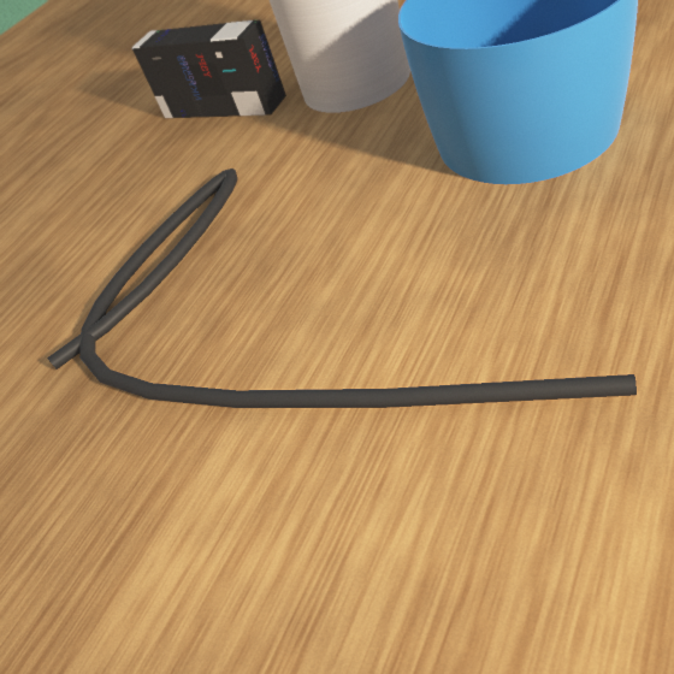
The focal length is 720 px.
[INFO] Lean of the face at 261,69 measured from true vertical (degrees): 1
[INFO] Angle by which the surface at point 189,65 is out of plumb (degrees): 0
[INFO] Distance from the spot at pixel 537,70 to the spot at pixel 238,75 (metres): 0.21
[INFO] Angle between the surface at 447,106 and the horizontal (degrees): 85
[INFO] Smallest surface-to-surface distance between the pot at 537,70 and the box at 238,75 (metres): 0.11
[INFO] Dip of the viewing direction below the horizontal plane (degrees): 43
